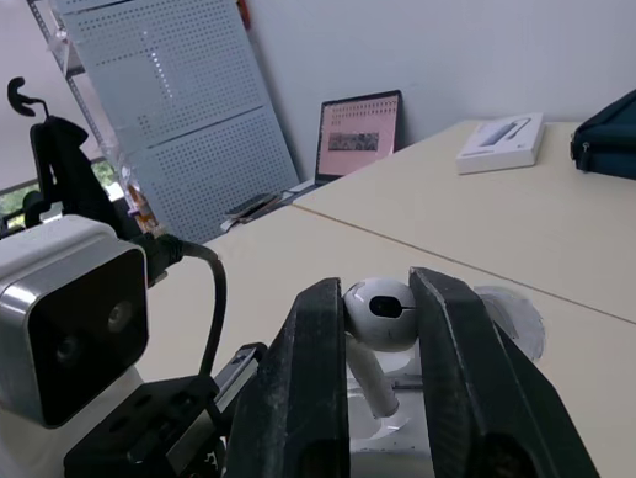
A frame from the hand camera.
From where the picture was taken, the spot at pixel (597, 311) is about 33.5 centimetres away.
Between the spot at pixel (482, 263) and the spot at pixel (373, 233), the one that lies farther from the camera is the spot at pixel (373, 233).
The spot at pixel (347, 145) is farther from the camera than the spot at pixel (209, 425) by 99.6 centimetres.
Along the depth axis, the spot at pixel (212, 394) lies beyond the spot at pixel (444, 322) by 8.0 centimetres.
